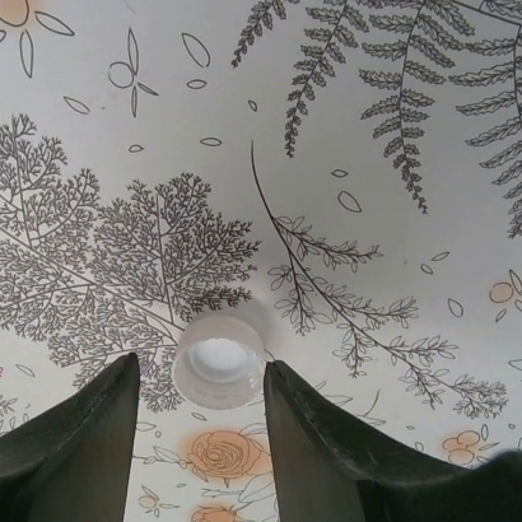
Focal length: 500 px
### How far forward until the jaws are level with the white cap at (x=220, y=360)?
Roughly 15 mm.

